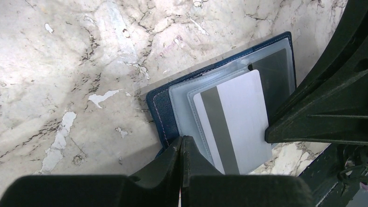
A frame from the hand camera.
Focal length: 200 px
the silver-grey credit card located at (240, 117) offset from fingertips along pointing direction: 0.8 in.
the silver-grey credit card located at (240, 117) horizontal side vs hand: Right.
